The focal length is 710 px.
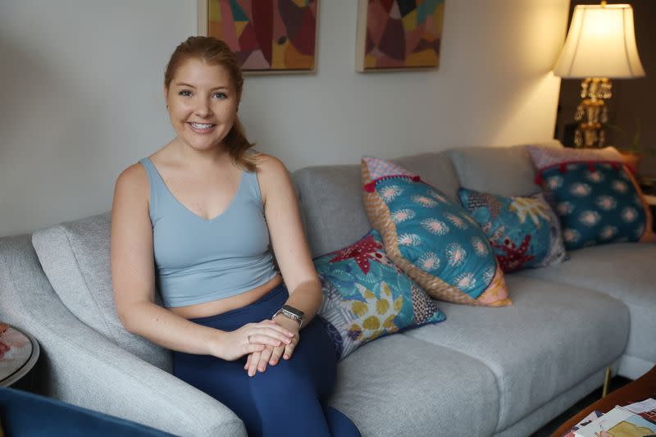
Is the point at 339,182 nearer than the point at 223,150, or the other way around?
the point at 223,150

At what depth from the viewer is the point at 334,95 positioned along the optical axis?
258 cm

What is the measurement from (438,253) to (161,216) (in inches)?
36.8

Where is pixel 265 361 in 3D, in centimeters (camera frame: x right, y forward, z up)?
(-13, 145, -29)

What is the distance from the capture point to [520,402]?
1.95 metres

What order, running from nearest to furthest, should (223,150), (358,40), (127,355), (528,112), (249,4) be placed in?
(127,355)
(223,150)
(249,4)
(358,40)
(528,112)

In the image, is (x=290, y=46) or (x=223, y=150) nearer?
(x=223, y=150)

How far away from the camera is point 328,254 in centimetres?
217

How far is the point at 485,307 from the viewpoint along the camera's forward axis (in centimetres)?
225

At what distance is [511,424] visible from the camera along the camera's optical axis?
1.97 metres

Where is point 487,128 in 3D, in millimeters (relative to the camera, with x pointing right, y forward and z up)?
(763, 3375, 432)

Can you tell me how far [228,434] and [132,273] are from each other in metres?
0.47

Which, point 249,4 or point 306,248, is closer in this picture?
point 306,248

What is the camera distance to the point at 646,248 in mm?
2973

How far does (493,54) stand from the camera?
3285mm

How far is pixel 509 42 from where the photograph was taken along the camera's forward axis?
3.35 metres

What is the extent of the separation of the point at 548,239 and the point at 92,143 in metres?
1.69

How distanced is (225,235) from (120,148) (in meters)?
0.53

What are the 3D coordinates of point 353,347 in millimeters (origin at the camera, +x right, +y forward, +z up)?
(67, 1896, -346)

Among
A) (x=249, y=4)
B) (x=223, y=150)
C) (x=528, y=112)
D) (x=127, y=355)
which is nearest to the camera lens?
(x=127, y=355)

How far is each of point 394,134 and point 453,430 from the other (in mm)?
1442

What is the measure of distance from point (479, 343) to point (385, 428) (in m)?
0.54

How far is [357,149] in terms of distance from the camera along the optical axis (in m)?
2.73
